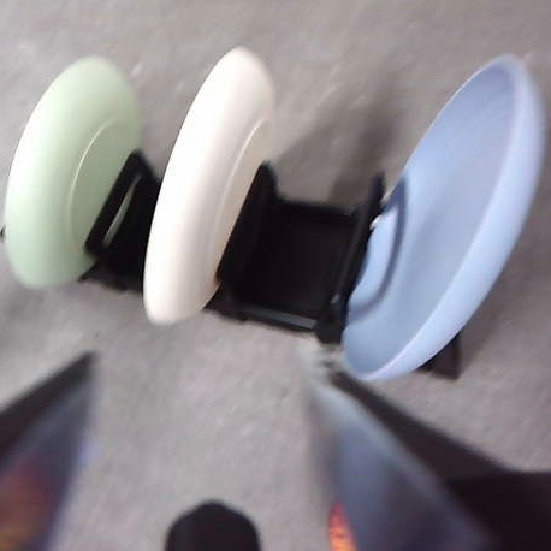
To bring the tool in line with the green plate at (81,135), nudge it left.
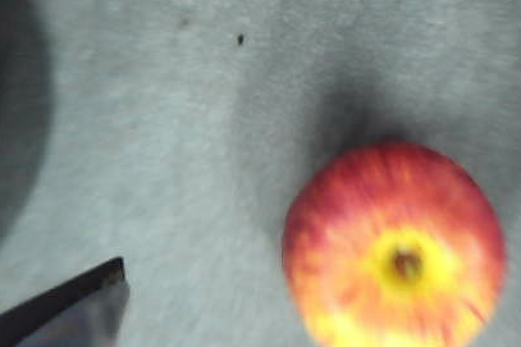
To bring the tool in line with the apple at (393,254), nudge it right.
